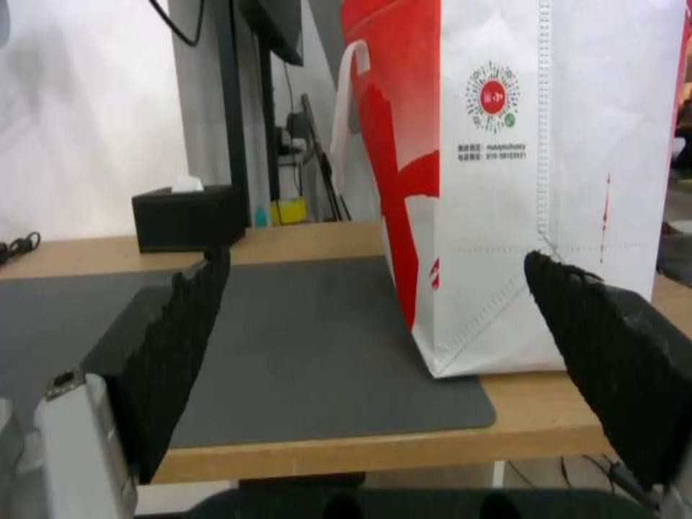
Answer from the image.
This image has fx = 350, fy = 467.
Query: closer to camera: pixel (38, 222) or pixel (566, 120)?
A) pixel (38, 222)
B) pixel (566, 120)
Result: B
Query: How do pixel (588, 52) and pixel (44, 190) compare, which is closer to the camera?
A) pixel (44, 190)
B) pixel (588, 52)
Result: B
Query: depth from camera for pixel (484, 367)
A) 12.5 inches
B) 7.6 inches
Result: A
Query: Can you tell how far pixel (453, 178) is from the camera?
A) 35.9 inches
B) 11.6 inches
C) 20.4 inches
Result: B
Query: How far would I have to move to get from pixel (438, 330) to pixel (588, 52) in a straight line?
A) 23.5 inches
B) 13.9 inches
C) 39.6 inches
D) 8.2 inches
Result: D
